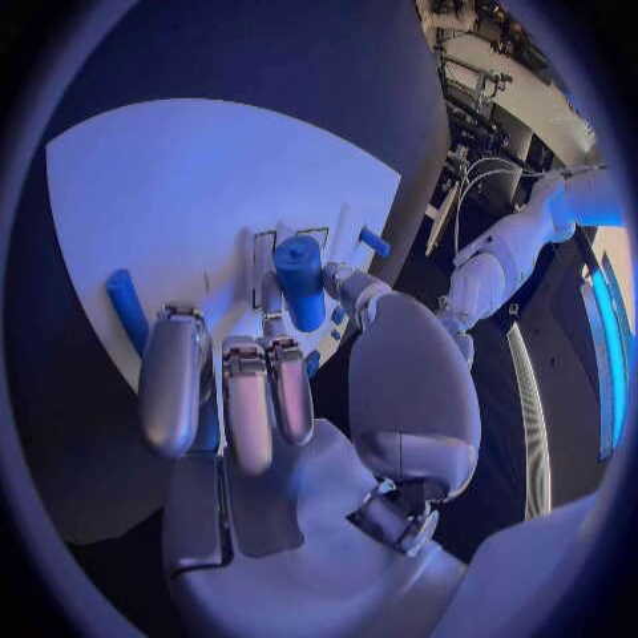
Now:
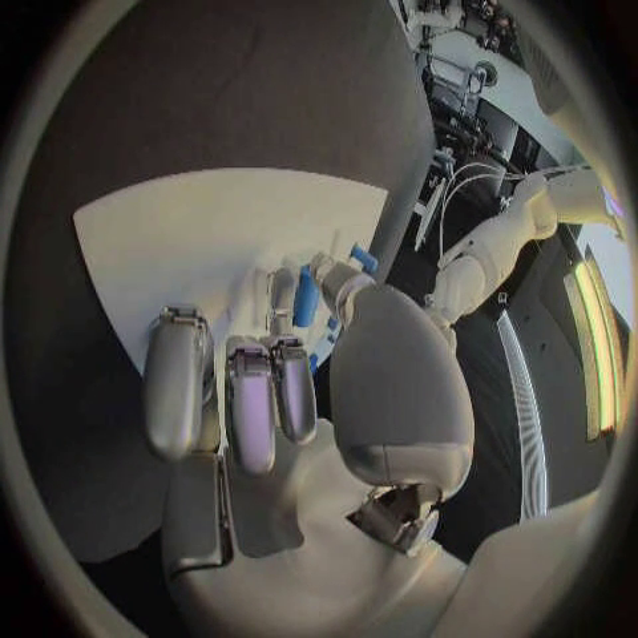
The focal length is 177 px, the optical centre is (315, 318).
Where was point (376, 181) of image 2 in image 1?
[389, 160]
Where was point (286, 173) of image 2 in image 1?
[286, 122]
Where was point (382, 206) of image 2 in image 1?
[395, 190]
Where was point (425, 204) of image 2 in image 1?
[438, 207]
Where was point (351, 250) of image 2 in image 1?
[360, 232]
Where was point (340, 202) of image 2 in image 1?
[350, 173]
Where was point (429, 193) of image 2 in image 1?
[442, 197]
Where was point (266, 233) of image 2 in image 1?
[261, 186]
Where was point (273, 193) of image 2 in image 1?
[270, 141]
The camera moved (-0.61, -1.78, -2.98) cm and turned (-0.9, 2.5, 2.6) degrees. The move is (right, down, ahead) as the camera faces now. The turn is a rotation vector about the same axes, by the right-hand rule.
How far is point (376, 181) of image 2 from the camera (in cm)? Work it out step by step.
Same point in image 1: (389, 160)
Lens distortion: too large to triangulate
Depth ≈ 24.1 cm
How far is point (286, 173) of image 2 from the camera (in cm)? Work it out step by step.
Same point in image 1: (286, 122)
Lens distortion: too large to triangulate
Depth ≈ 11.9 cm
